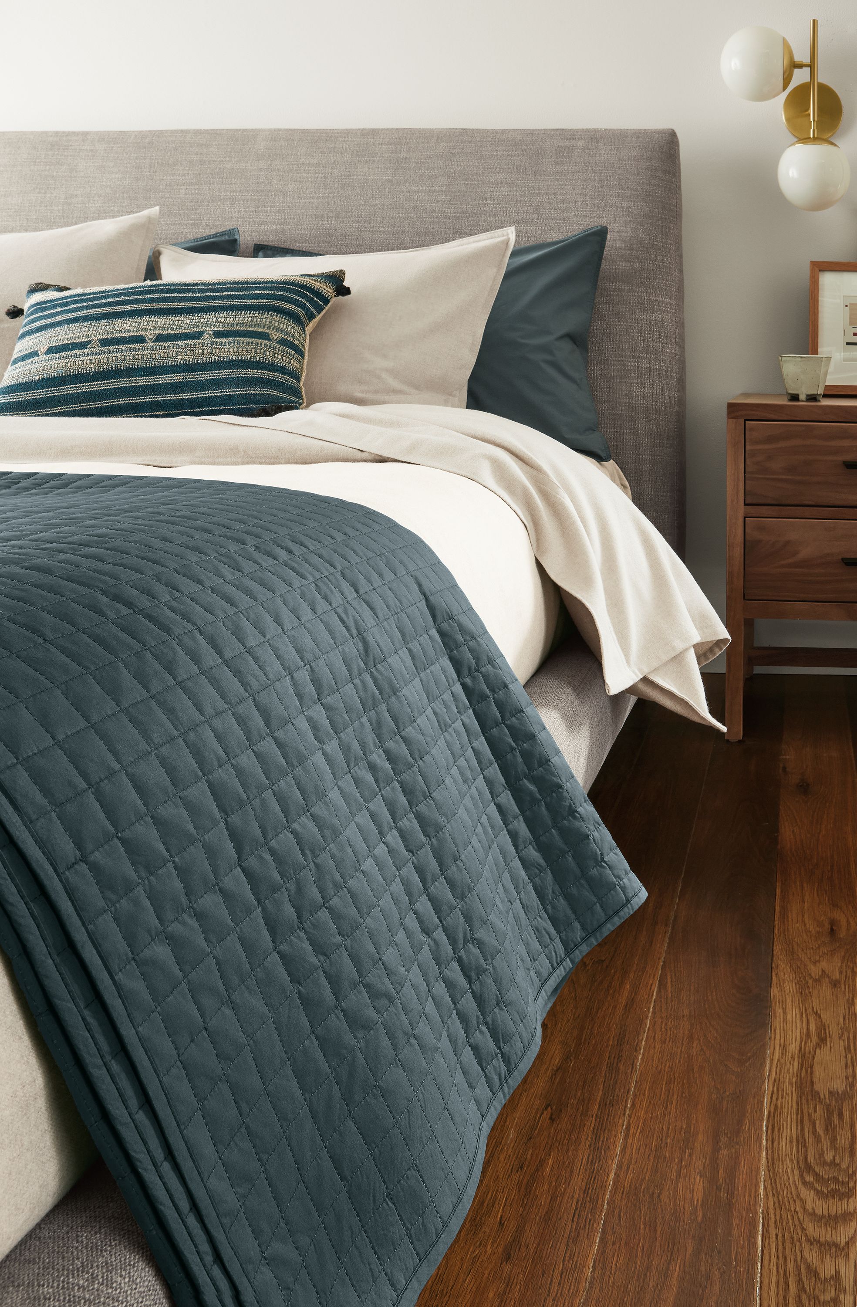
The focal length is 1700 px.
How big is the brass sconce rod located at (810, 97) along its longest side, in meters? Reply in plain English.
Estimated 0.24 m.

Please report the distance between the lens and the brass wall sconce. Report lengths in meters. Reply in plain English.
Roughly 3.36 m from the viewpoint.

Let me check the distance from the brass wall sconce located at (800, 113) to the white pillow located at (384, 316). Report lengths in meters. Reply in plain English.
Somewhere around 0.99 m.

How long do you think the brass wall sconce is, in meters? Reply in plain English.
I'd put the brass wall sconce at 0.37 m.

